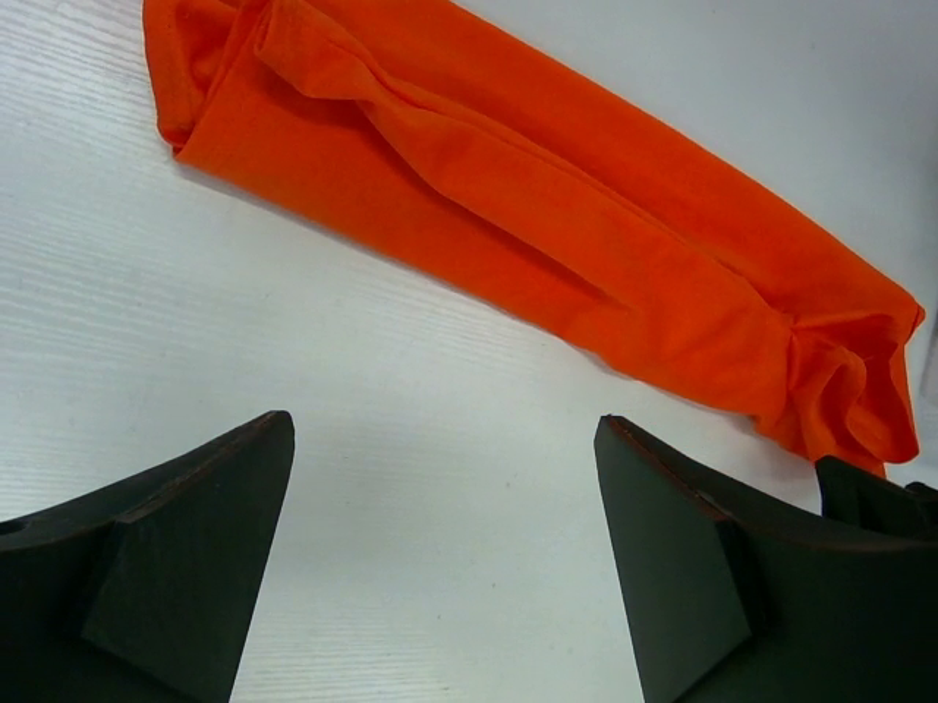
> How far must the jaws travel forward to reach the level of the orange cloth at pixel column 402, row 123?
15 cm.
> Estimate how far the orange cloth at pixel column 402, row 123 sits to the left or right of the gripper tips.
Roughly 2 cm to the left.
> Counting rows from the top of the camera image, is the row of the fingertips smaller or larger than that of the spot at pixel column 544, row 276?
The row number is larger for the fingertips.
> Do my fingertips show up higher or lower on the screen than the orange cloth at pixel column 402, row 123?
The fingertips are lower in the picture.
